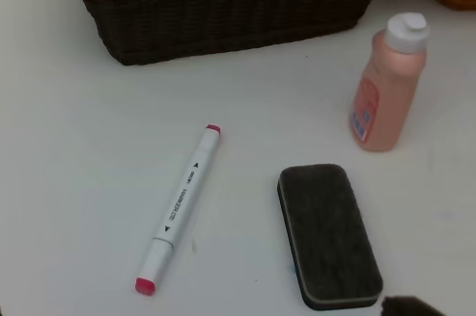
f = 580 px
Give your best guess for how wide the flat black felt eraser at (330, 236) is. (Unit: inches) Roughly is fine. Around 2 inches.
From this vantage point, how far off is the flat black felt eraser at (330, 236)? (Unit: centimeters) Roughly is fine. Around 42 centimeters.
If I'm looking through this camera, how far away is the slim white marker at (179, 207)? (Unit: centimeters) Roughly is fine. Around 45 centimeters.
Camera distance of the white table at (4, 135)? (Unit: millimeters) Around 509 millimeters.
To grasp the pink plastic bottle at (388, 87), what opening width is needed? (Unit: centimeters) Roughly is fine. Around 4 centimeters.
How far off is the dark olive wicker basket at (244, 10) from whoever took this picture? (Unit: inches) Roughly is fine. Around 20 inches.
